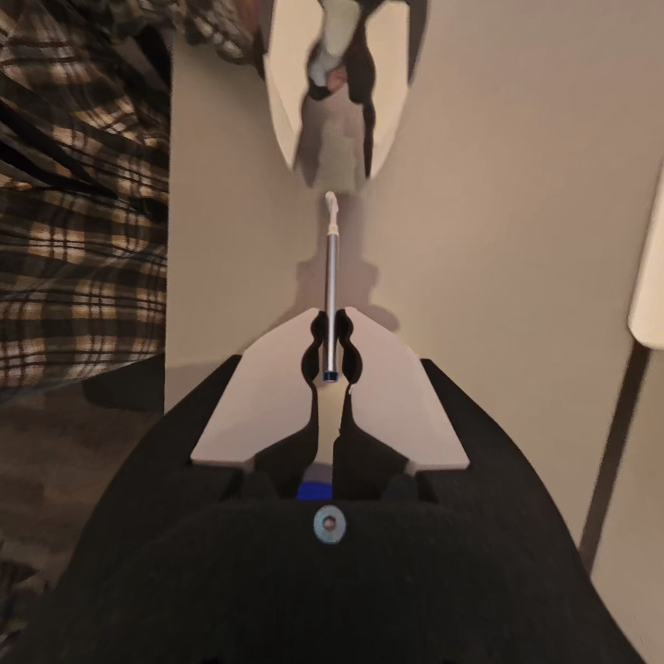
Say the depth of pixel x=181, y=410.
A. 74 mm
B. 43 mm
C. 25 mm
A
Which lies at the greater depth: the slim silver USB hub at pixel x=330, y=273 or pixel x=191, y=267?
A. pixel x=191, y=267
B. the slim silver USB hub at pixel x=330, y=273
A
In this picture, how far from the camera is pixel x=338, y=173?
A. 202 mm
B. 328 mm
B
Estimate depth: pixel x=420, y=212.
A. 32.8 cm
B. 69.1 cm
A
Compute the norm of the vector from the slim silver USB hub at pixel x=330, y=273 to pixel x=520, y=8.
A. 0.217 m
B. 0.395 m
B
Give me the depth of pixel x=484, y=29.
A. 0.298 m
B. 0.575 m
A
